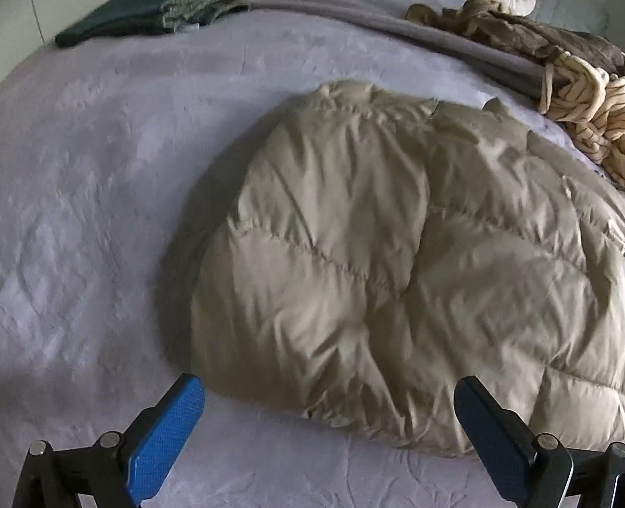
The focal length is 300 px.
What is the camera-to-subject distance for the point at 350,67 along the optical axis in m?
0.307

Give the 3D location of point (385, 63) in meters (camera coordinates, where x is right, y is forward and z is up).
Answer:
(0.091, 0.330, 0.252)

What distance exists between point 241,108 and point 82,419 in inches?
10.25

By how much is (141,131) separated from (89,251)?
0.114m

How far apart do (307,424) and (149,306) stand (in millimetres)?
112

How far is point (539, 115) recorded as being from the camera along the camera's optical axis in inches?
15.18

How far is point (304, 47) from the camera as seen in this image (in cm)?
32.1

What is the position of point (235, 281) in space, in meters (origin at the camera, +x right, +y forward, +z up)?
(-0.036, 0.140, -0.013)

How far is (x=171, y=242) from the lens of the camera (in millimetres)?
177

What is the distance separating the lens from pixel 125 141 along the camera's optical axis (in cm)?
21.0

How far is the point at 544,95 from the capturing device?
1.092 ft

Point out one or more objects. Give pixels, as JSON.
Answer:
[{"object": "beige puffer jacket", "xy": [421, 260]}]

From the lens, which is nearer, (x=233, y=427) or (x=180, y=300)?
(x=233, y=427)

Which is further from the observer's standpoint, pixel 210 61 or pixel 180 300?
pixel 210 61

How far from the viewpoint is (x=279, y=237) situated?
0.154m

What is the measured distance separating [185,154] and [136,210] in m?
0.057

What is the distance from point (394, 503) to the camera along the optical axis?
12.1 centimetres

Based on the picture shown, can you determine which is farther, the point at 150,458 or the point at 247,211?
the point at 247,211
